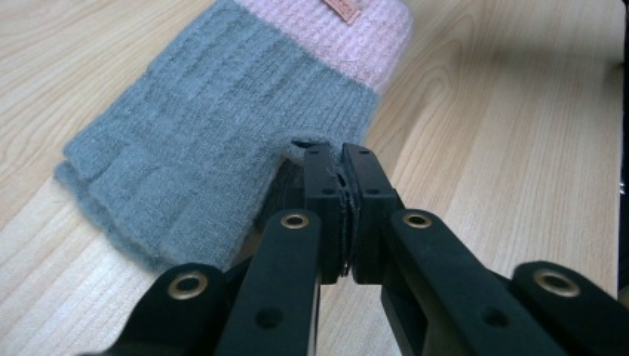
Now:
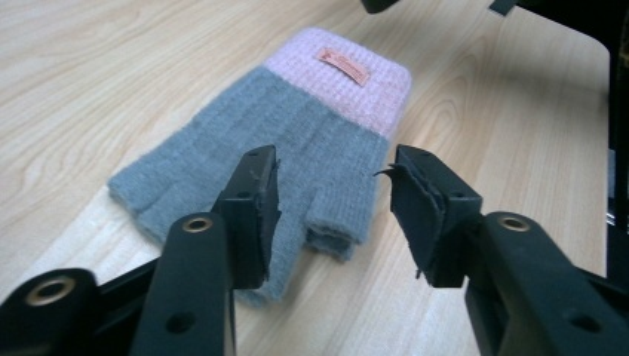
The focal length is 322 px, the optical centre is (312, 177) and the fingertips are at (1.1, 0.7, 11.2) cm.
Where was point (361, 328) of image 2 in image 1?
[335, 324]
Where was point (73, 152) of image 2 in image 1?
[18, 141]
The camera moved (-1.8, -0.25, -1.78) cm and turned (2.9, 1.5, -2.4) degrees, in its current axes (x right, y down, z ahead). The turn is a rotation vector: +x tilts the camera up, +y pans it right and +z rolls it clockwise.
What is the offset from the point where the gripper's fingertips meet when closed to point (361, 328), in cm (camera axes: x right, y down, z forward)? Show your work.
In image 1: (335, 324)
Lens distortion: small
Without the rotation = (335, 324) rotated by (-2.9, -1.5, 2.4) degrees = (320, 345)
Shift in x = 320 − 361 = -41 px
Pixels from centre = 320 − 312 = 8 px
Depth = (focal length × move right − pixels from centre × move ahead) / shift = (322 × (-1.8) − 8 × (-1.78)) / (-41) = (-579.6 − (-14.24)) / (-41) = -565.36 / (-41) = 13.8 cm
Right of the camera = (x − centre x) × depth / focal length = (361 − 312) × 13.8 / 322 = 2.1 cm
Down from the camera = (y − centre y) × depth / focal length = (328 − 177) × 13.8 / 322 = 6.5 cm
From the fingertips = (right, down, depth) − fingertips = (2.1, 6.5, 13.8) − (1.1, 0.7, 11.2) = (1.0, 5.8, 2.6) cm
If I closed now, would that point be between the fingertips? no
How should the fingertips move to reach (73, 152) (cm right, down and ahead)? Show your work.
In image 1: (18, 141)
Lens distortion: small
Without the rotation = (18, 141) rotated by (-2.9, -1.5, 2.4) degrees = (5, 144)
Shift in x = 5 − 73 = -68 px
Pixels from centre = 5 − 312 = -307 px
Depth = (focal length × move right − pixels from centre × move ahead) / shift = (322 × (-1.8) − (-307) × (-1.78)) / (-68) = (-579.6 − 546.46) / (-68) = -1126.06 / (-68) = 16.6 cm
Right of the camera ≈ -12.5 cm
Down from the camera ≈ -1.3 cm
From the fingertips = (right, down, depth) − fingertips = (-12.5, -1.3, 16.6) − (1.1, 0.7, 11.2) = (-13.6, -2.0, 5.4) cm
If I closed now, would that point be between the fingertips? no
